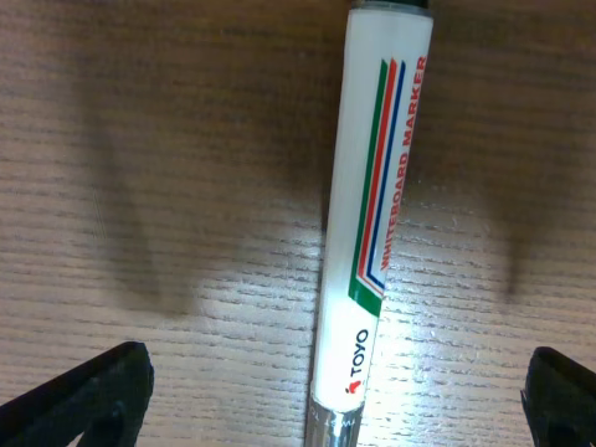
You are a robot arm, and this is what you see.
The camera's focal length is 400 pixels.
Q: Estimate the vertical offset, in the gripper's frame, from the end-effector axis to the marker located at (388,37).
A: Go 7.1 centimeters up.
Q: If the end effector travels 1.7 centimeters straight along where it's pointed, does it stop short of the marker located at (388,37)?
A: No.
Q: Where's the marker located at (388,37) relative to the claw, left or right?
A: Right, I think.
